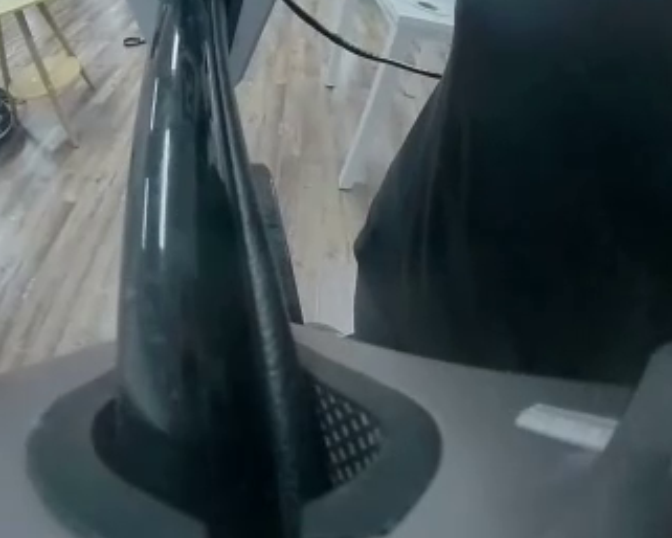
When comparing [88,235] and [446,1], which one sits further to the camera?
[88,235]

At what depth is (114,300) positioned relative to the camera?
34.39 inches

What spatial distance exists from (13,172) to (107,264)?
2.370ft

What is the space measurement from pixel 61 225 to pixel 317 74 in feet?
5.09

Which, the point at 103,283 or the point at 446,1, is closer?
the point at 446,1

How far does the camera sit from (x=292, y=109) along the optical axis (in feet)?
4.67

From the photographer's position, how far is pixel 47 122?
3.292 feet

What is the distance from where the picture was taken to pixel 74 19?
1370 millimetres

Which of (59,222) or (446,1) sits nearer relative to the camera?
(446,1)

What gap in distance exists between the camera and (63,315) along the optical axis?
0.80m

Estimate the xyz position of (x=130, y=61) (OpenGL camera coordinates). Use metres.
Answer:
(-1.172, 1.206, -1.319)

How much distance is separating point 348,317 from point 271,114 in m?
1.00

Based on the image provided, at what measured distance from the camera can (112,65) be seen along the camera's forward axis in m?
1.27

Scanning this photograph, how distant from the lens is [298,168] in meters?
1.28

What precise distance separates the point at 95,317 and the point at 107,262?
7.70 inches

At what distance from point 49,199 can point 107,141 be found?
0.39 meters

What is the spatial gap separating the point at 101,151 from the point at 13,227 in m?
0.51

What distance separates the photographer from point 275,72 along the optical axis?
5.048ft

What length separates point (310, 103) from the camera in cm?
148.2

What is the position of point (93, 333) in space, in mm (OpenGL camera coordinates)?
(-715, -251, -814)

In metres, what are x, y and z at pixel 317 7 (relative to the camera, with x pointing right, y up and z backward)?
(-0.007, 2.081, -2.041)
